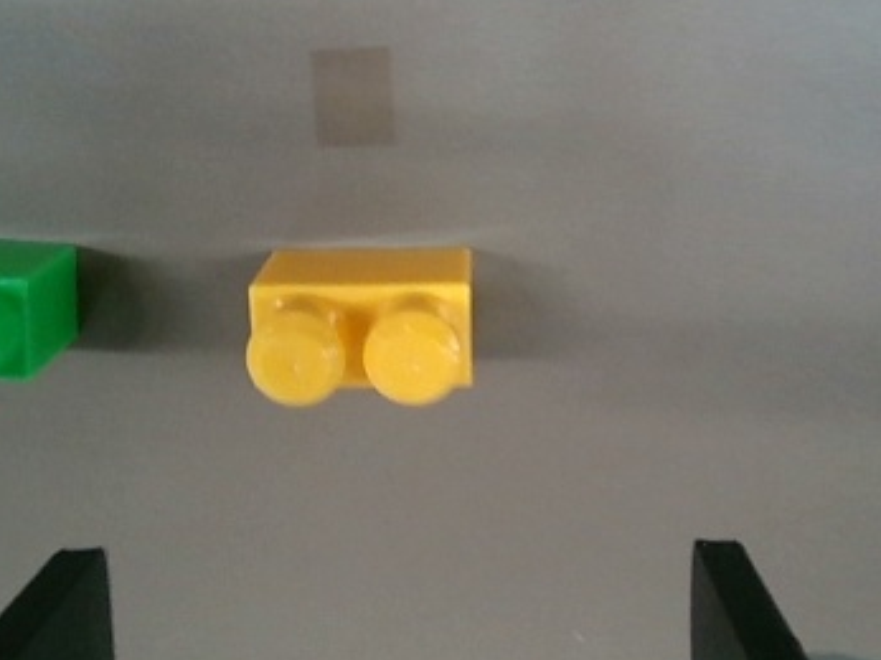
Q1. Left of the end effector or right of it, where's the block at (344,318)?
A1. left

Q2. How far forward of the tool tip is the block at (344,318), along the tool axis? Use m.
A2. around 0.117 m

